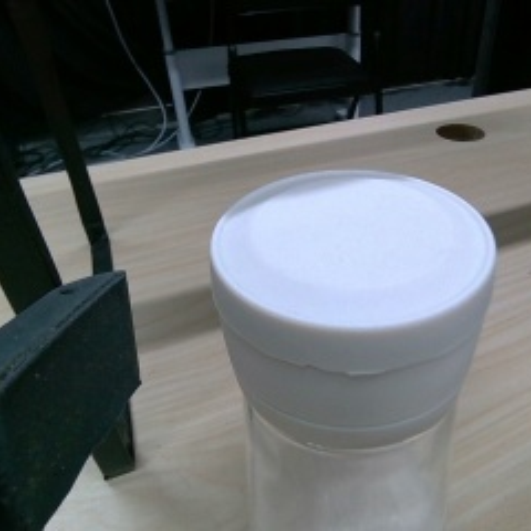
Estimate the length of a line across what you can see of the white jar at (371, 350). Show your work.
Real size ~ 4.8 cm
Opposite edges: (228, 350), (474, 350)
Size in pixels = 474 - 228 = 246 px
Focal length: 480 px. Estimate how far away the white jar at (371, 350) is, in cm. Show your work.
Depth = focal length * real size / size in pixels = 480 * 4.8 / 246 = 9.4 cm
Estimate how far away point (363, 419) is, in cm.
8.9
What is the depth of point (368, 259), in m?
0.089
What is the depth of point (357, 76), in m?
1.395
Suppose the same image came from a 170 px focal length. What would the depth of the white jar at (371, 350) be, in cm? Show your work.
Depth = focal length * real size / size in pixels = 170 * 4.8 / 246 = 3.3 cm
